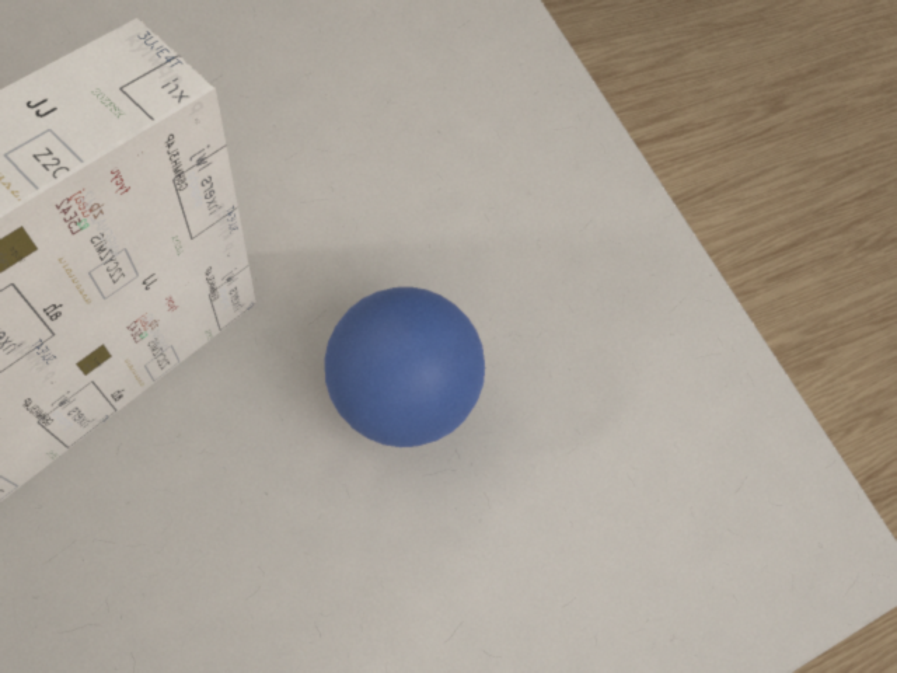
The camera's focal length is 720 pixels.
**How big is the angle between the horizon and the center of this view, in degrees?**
64

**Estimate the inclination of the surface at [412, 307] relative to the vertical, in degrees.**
68

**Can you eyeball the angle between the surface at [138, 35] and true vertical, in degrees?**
90

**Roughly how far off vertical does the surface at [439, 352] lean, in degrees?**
68

